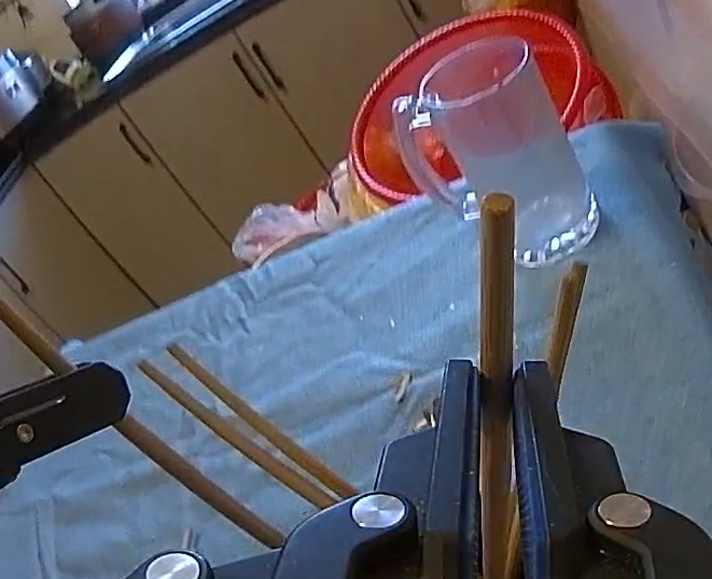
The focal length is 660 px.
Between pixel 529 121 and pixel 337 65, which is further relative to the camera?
pixel 337 65

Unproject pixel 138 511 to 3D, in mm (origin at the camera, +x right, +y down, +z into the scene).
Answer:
(-190, 189, 521)

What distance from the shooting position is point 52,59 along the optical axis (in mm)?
2001

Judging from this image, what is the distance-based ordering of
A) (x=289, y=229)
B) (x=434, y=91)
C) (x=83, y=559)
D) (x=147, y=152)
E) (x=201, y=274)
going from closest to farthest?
(x=434, y=91) → (x=83, y=559) → (x=289, y=229) → (x=147, y=152) → (x=201, y=274)

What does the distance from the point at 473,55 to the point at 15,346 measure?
4.576 feet

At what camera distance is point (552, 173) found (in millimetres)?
430

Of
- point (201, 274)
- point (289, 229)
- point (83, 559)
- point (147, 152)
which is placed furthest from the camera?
point (201, 274)

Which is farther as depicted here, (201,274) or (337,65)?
(201,274)

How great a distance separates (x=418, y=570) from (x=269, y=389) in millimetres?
471

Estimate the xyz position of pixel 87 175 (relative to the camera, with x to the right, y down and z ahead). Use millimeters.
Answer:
(-750, -289, 1704)

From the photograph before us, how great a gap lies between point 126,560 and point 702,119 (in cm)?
69.5

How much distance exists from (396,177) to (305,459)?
2.152 feet

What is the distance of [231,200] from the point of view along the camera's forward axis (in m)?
1.748

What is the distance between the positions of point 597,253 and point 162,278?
1683mm

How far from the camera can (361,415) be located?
47.0cm

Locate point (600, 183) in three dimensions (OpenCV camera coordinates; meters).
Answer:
(0.194, -0.083, 0.496)

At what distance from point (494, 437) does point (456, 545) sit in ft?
0.150

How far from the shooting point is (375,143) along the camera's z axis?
35.79 inches

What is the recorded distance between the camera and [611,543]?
0.242 ft

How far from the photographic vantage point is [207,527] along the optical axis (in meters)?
0.471

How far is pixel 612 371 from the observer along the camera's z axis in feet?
1.255

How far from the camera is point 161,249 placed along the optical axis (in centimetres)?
187.0

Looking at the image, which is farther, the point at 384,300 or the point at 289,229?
the point at 289,229
